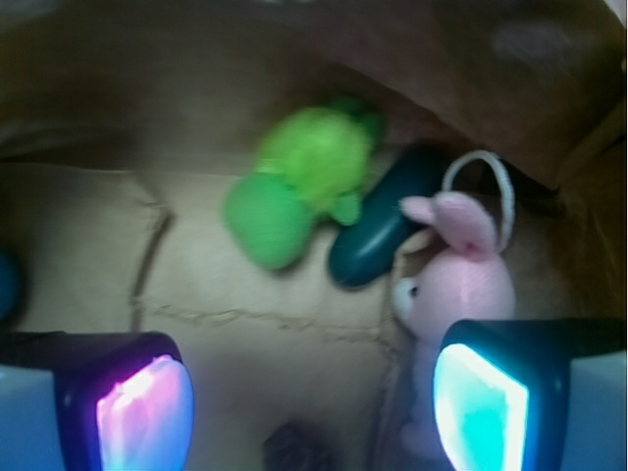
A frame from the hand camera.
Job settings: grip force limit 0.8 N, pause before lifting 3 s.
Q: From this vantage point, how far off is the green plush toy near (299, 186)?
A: 11 centimeters
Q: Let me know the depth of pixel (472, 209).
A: 8 centimeters
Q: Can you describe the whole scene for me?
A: The camera looks down into what seems to be a brown cardboard box with a green plush toy, a dark teal rounded object and a pink stuffed animal with a white cord loop. Two gripper fingers show at the bottom, one glowing pink and purple and the other cyan. Part of a blue object is at the left edge, and a dark object is partly visible at the bottom.
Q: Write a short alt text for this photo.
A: A gripper with glowing fingertips reaches into a cardboard box holding soft toys and other objects.
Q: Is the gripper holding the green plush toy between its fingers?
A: No, it isn't.
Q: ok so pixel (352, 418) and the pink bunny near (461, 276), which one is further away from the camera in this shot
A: Pixel (352, 418)
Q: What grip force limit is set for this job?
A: 0.8 N
